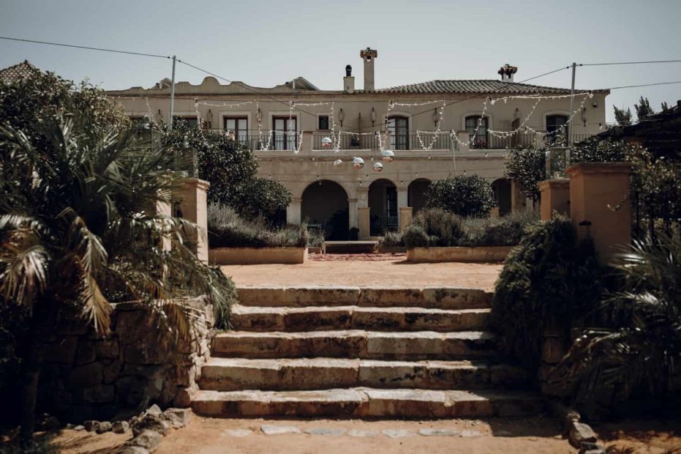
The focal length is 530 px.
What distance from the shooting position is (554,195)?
7.77 meters

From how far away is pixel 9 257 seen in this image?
413 centimetres

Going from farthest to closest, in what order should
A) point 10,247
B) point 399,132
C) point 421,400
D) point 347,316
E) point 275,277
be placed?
1. point 399,132
2. point 275,277
3. point 347,316
4. point 421,400
5. point 10,247

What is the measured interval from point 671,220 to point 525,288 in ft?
6.02

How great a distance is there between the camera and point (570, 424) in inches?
187

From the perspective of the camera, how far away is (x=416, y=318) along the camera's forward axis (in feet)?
21.0

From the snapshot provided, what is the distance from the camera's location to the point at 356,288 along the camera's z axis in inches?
275

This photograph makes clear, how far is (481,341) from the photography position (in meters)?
6.00

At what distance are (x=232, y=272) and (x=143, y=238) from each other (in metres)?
5.50

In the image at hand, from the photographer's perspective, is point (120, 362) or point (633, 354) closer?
point (633, 354)

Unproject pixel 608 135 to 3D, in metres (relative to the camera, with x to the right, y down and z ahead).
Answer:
(5.15, -1.77, 10.12)

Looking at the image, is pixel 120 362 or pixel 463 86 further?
pixel 463 86

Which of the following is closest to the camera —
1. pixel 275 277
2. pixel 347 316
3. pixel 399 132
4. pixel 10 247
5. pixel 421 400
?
pixel 10 247

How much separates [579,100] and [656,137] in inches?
677

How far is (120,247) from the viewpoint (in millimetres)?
4816

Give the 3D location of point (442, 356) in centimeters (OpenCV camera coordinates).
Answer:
(116, 147, 598)

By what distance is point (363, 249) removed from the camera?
59.5 feet

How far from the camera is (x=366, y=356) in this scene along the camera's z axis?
6004mm

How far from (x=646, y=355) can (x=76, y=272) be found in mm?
4816

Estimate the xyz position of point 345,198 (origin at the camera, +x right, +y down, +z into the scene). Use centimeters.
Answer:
(25, -140, 2558)

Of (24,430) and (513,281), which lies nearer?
(24,430)

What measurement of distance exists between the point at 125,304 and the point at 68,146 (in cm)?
175

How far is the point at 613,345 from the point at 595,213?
2156 mm
